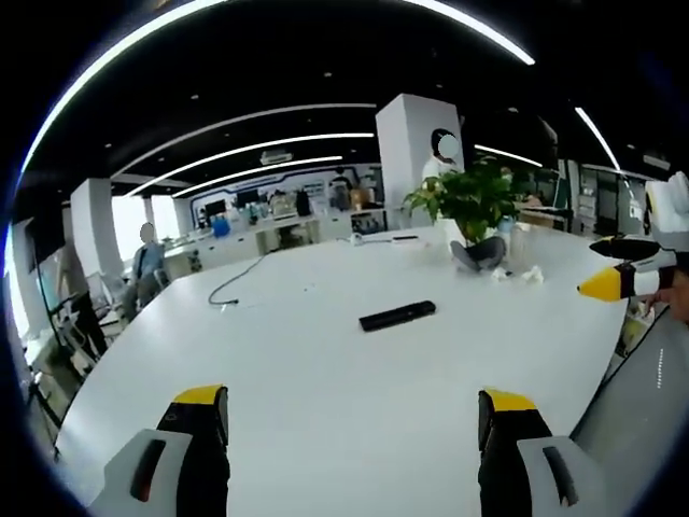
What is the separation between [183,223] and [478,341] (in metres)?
5.409

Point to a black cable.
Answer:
[218, 289]

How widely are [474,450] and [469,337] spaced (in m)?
0.199

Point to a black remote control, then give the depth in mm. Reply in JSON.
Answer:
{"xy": [397, 316], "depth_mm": 408}

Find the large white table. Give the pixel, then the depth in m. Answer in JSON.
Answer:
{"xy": [323, 376], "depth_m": 0.295}

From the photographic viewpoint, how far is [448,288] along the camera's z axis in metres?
0.506

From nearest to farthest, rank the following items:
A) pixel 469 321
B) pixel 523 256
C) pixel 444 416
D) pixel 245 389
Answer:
pixel 444 416 < pixel 245 389 < pixel 469 321 < pixel 523 256

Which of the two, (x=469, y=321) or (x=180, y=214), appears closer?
(x=469, y=321)

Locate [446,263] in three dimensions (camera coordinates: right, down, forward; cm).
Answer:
(27.5, -4.3, 66.4)

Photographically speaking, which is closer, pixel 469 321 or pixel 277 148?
pixel 469 321

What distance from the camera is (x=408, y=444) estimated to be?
0.181 meters

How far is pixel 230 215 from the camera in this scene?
295.1cm

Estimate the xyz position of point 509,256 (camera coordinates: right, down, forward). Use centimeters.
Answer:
(43.7, -5.8, 54.5)

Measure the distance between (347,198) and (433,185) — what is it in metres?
2.894

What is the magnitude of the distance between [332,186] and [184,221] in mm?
3393

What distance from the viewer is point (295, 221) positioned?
9.265ft

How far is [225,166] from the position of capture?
398.1 centimetres

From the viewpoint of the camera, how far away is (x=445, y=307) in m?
0.425

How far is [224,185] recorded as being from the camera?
4.172 meters

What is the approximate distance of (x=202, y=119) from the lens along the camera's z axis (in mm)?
2091
